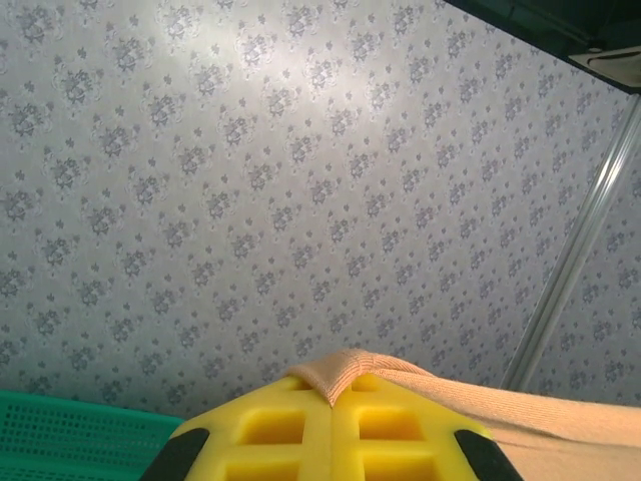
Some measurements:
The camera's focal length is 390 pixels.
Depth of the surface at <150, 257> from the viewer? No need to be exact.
around 26 in

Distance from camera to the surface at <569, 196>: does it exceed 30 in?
yes

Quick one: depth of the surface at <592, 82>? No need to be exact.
around 33 in

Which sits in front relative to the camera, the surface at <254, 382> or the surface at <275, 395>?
the surface at <275, 395>

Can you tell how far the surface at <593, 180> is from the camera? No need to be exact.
around 36 in

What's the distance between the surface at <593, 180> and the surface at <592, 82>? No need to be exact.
around 9 in

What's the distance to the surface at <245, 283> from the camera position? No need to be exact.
around 29 in

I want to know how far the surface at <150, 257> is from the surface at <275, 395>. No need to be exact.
around 26 in

